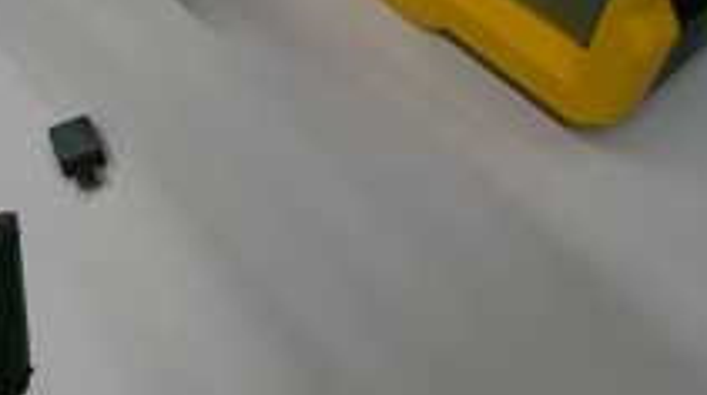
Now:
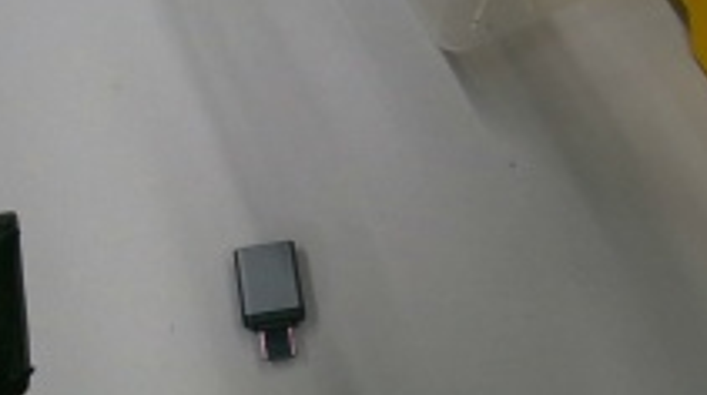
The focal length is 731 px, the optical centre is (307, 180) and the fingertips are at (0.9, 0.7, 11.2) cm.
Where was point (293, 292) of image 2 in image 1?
[92, 144]
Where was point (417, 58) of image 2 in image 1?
out of view
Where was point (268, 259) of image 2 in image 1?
[72, 129]
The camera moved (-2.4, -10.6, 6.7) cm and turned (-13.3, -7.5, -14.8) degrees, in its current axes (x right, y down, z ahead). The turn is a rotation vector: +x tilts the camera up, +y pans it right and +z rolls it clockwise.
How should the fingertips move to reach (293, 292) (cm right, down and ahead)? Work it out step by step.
Same point in image 1: (92, 144)
Lens distortion: small
Without the rotation = (92, 144) rotated by (13.3, 7.5, 14.8) degrees = (223, -69)
Parallax in y = -69 − 292 = -361 px
Pixels from centre = -69 − 180 = -249 px
Depth = (focal length × move down − pixels from centre × move ahead) / parallax = (731 × (-10.6) − (-249) × 6.7) / (-361) = (-7748.6 − (-1668.3)) / (-361) = -6080.3 / (-361) = 16.8 cm
Right of the camera = (x − centre x) × depth / focal length = (293 − 307) × 16.8 / 731 = -0.3 cm
Down from the camera = (y − centre y) × depth / focal length = (292 − 180) × 16.8 / 731 = 2.6 cm
From the fingertips = (right, down, depth) − fingertips = (-0.3, 2.6, 16.8) − (0.9, 0.7, 11.2) = (-1.2, 1.9, 5.6) cm
Is that point where the fingertips would close? no
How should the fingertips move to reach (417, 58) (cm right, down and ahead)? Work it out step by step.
Same point in image 1: out of view, so can't triangulate
Estimated depth ≈ 19.4 cm
Right of the camera = (x − centre x) × depth / focal length = (417 − 307) × 19.4 / 731 = 2.9 cm
Down from the camera = (y − centre y) × depth / focal length = (58 − 180) × 19.4 / 731 = -3.2 cm
From the fingertips = (right, down, depth) − fingertips = (2.9, -3.2, 19.4) − (0.9, 0.7, 11.2) = (2.0, -3.9, 8.2) cm
Is that point where the fingertips would close? no
